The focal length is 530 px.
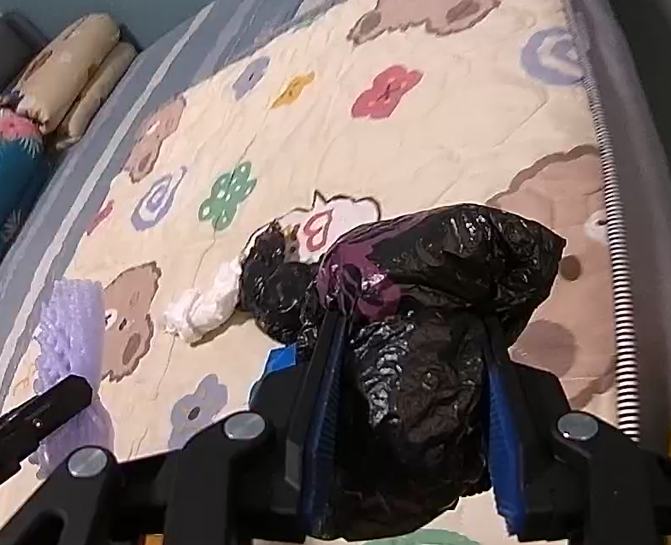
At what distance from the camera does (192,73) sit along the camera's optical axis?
1.244 meters

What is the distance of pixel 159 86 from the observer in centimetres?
139.0

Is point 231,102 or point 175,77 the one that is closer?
point 231,102

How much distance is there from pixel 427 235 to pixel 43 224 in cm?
149.4

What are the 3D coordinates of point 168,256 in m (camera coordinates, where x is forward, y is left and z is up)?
(0.632, 0.207, 0.015)

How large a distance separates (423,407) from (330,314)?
0.102 ft

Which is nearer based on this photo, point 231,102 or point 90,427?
point 90,427

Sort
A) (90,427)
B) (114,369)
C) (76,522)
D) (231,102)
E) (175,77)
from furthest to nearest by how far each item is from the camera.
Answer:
(175,77)
(231,102)
(114,369)
(90,427)
(76,522)

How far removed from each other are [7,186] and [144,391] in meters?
1.327

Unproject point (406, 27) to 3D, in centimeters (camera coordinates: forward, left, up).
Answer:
(55.8, -7.8, 28.2)

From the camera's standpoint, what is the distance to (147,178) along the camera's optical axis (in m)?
0.829

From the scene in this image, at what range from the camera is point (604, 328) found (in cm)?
26.0

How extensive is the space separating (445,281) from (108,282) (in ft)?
2.302

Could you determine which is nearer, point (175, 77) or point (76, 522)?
point (76, 522)

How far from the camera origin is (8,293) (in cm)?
119.7

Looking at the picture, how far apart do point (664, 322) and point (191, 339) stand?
40.2 centimetres

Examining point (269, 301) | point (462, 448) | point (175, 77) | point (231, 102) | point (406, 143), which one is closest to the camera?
point (462, 448)

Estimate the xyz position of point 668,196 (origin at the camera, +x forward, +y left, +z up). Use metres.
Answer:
(0.368, -0.273, 0.055)

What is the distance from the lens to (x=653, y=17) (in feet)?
3.414

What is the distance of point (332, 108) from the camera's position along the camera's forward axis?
0.568 meters

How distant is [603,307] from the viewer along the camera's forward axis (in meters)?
0.268

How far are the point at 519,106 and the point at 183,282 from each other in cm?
39.6

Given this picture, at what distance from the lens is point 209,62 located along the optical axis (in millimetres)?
1207
